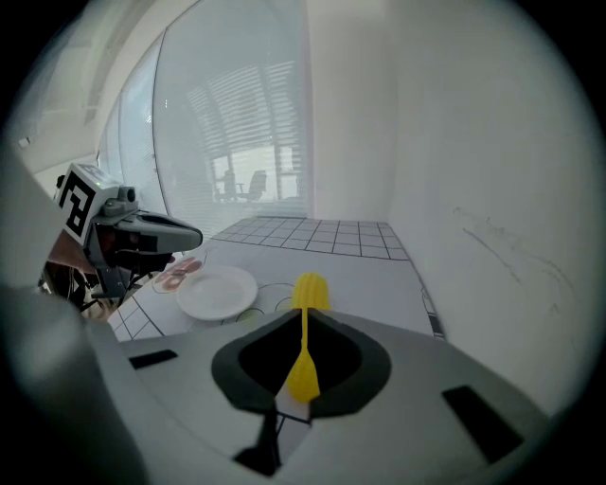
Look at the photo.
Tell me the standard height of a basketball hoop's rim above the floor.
10 feet (about 3.05 m)
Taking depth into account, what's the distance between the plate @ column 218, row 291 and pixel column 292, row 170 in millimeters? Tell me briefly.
The estimated distance from pixel column 292, row 170 to the plate @ column 218, row 291 is 463 millimeters.
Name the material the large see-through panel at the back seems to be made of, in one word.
Glass
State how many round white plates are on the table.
One plate
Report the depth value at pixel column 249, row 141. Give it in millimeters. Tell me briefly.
Pixel column 249, row 141 has a depth from the camera of 487 millimeters.
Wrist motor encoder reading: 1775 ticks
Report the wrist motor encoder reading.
1775 ticks
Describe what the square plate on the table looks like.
The plate is round, and white.
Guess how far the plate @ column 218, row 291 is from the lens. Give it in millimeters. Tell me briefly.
The camera is separated from the plate @ column 218, row 291 by 231 millimeters.
